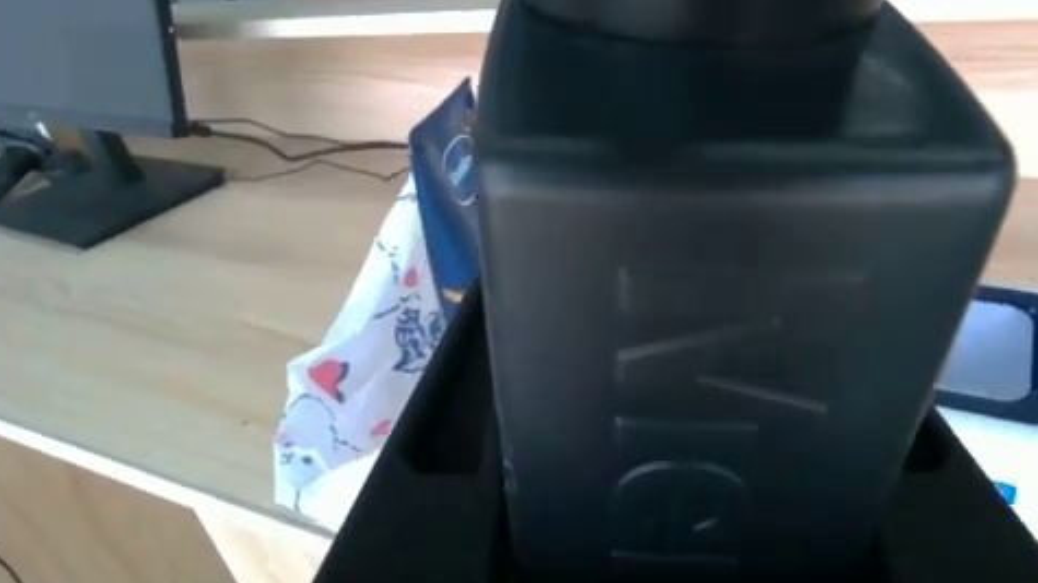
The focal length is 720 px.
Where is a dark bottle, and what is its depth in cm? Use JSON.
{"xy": [744, 147], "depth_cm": 4.8}
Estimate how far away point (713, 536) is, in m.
0.070
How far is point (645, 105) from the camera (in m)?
0.051
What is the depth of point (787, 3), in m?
0.054
